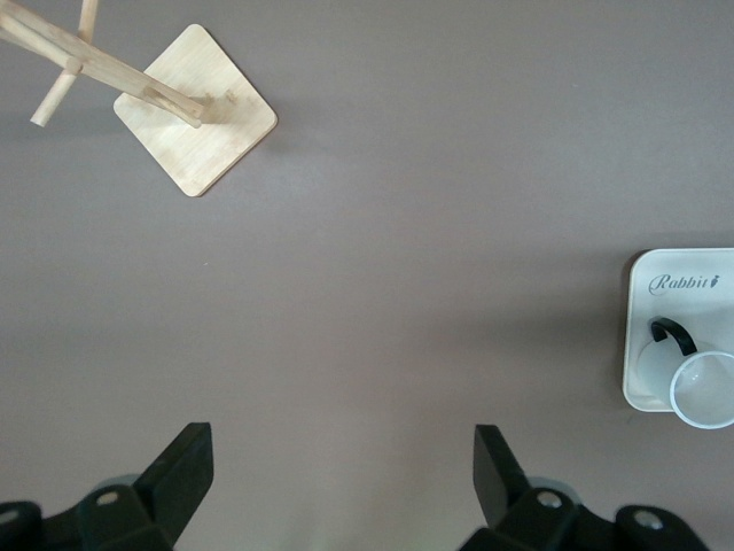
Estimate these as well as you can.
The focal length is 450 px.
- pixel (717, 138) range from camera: 55 cm
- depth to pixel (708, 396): 58 cm
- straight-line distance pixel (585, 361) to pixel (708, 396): 16 cm
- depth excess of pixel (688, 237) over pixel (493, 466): 44 cm
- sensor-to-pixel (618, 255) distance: 58 cm
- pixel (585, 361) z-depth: 60 cm
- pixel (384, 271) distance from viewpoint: 60 cm
